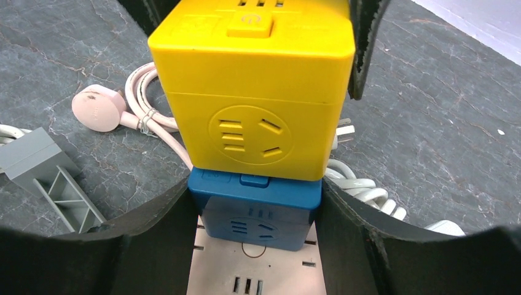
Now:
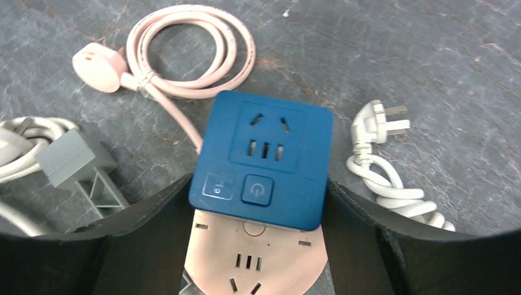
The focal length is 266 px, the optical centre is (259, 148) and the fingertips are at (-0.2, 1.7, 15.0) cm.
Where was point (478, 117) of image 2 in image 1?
[410, 133]
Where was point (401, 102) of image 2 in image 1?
[346, 117]
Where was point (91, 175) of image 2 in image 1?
[53, 173]
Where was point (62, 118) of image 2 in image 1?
[27, 129]
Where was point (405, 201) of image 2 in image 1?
[360, 189]
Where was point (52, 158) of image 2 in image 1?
[12, 152]
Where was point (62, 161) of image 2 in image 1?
[24, 155]
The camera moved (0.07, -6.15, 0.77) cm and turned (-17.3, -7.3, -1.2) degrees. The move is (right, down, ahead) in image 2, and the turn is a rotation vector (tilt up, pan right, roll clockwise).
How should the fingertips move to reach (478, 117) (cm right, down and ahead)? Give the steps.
Same point in image 1: (410, 133)
Lens distortion: small
With the camera's turn undone = (410, 133) rotated by (17.3, 7.3, 1.2) degrees = (473, 47)
Shift in y = 47 - 117 = -70 px
Pixels from centre = 47 - 148 = -101 px
Depth = (focal length × move down - pixels from centre × move ahead) / shift = (266 × (-6.15) - (-101) × 0.77) / (-70) = (-1635.9 - (-77.77)) / (-70) = -1558.13 / (-70) = 22.3 cm
Right of the camera ≈ 18.6 cm
Down from the camera ≈ -2.6 cm
From the fingertips = (right, down, depth) - fingertips = (18.6, -2.6, 22.3) - (-0.2, 1.7, 15.0) = (18.8, -4.3, 7.3) cm
Would closing now pinch that exact spot? no
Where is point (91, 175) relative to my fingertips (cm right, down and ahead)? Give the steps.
Same point in image 1: (53, 173)
Lens distortion: small
With the camera's turn undone = (53, 173) rotated by (17.3, 7.3, 1.2) degrees = (100, 89)
Shift in y = 89 - 175 = -86 px
Pixels from centre = 89 - 148 = -59 px
Depth = (focal length × move down - pixels from centre × move ahead) / shift = (266 × (-6.15) - (-59) × 0.77) / (-86) = (-1635.9 - (-45.43)) / (-86) = -1590.47 / (-86) = 18.5 cm
Right of the camera = (x - centre x) × depth / focal length = (91 - 259) × 18.5 / 266 = -11.7 cm
Down from the camera = (y - centre y) × depth / focal length = (175 - 148) × 18.5 / 266 = 1.9 cm
From the fingertips = (right, down, depth) - fingertips = (-11.7, 1.9, 18.5) - (-0.2, 1.7, 15.0) = (-11.5, 0.2, 3.5) cm
Would closing now pinch that exact spot? no
